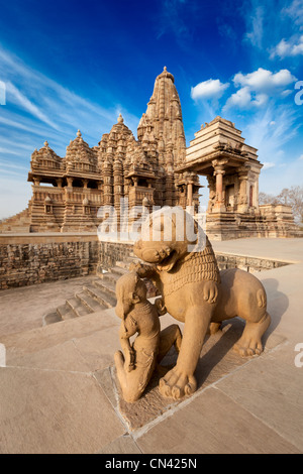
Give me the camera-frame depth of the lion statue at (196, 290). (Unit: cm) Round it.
Around 219cm

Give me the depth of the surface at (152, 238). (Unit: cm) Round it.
Around 212cm

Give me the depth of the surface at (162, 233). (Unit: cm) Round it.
Around 213cm

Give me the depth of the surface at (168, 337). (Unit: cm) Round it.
Around 228cm

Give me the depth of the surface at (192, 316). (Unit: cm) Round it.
Around 218cm

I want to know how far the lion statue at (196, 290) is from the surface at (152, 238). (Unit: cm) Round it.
Around 63cm

